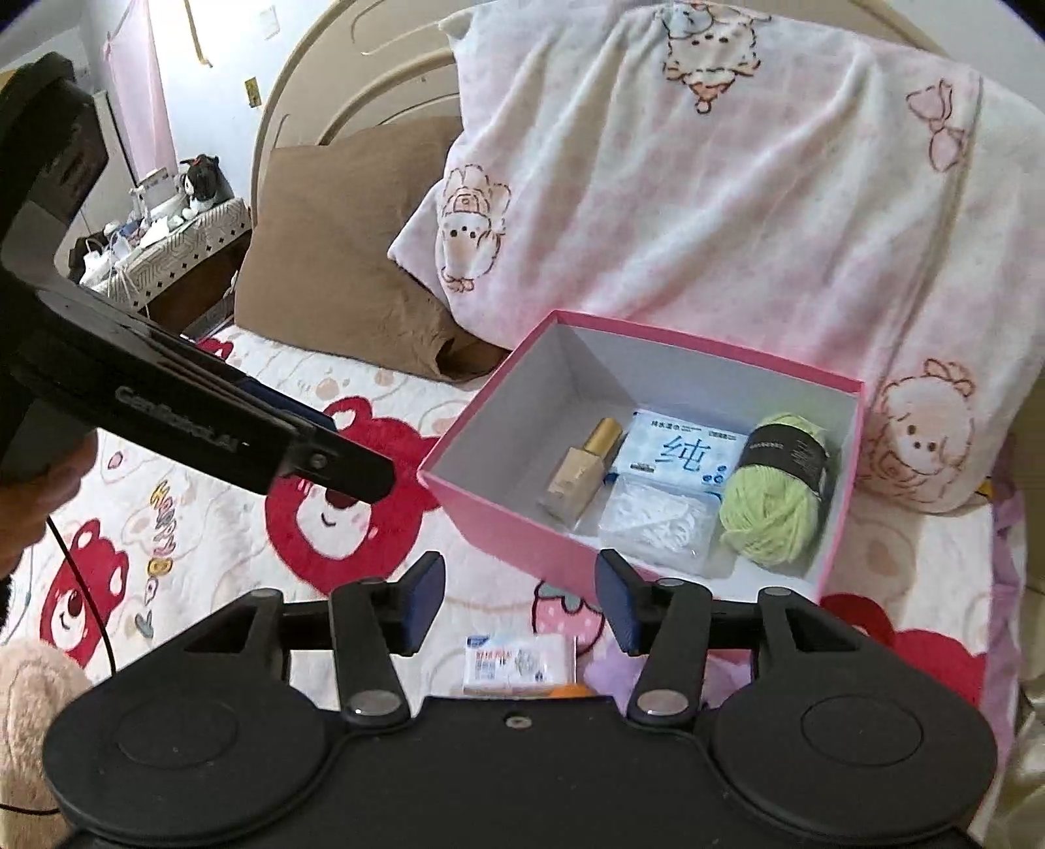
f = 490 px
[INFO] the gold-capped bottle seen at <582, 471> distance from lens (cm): 39.9
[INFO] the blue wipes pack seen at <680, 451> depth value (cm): 40.4
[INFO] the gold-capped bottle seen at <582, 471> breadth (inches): 1.5
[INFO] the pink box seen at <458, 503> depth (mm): 346
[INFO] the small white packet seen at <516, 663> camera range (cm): 32.4
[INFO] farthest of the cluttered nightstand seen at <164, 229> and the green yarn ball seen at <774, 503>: cluttered nightstand
